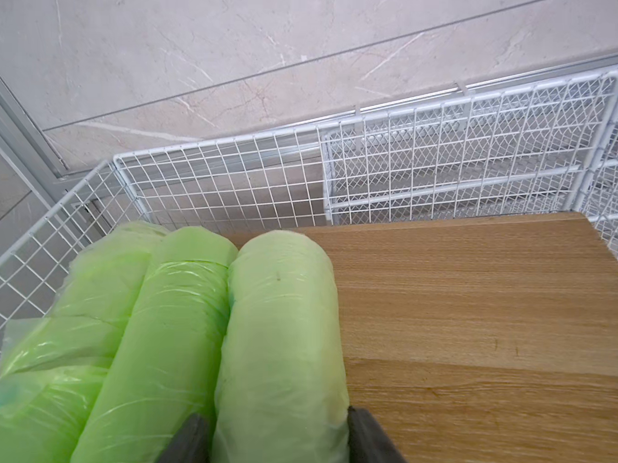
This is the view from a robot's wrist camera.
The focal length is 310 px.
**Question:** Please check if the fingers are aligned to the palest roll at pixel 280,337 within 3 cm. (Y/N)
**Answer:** Y

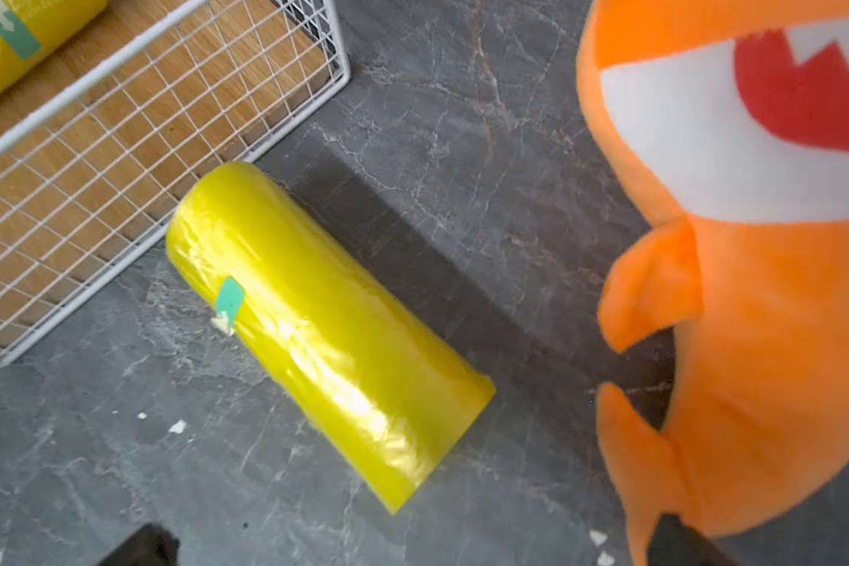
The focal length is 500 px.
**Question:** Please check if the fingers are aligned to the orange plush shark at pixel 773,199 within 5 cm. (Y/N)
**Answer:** N

